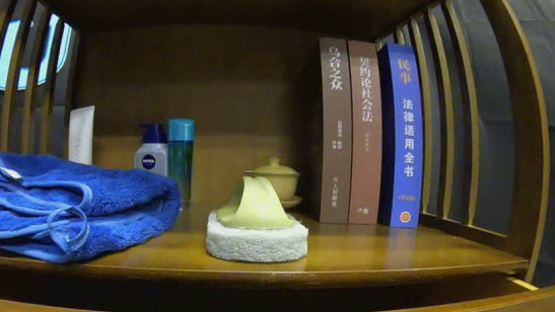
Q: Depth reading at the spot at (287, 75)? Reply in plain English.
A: By my estimate, the spot at (287, 75) is 57.8 centimeters from the camera.
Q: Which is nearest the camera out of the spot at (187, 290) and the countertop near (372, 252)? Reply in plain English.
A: Of the spot at (187, 290) and the countertop near (372, 252), the lower depth value goes to the spot at (187, 290).
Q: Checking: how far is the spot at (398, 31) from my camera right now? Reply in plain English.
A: From the viewpoint of this photo, the spot at (398, 31) is 51.6 centimeters away.
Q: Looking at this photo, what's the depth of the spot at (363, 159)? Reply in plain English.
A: Looking through the camera, the spot at (363, 159) is about 40.1 centimeters away.
